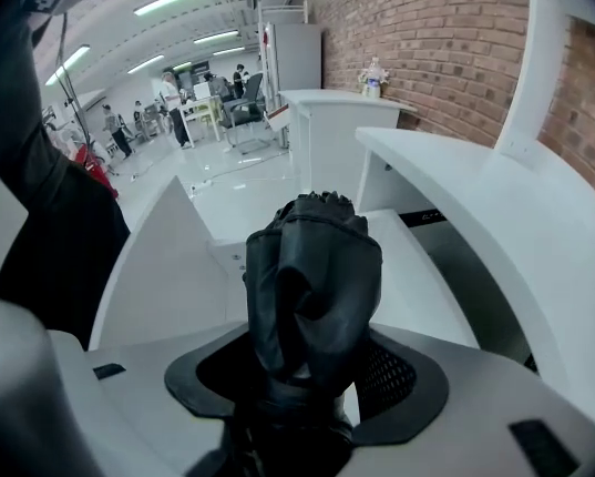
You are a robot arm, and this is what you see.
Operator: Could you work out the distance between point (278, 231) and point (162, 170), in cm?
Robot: Best guess: 308.9 cm.
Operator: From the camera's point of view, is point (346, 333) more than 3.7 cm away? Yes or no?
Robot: Yes
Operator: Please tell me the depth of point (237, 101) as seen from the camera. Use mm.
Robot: Roughly 1598 mm.
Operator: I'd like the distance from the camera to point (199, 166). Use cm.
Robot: Roughly 195.3 cm.
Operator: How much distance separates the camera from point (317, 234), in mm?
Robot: 74 mm, roughly.
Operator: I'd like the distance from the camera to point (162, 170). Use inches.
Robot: Maybe 82.3 in.
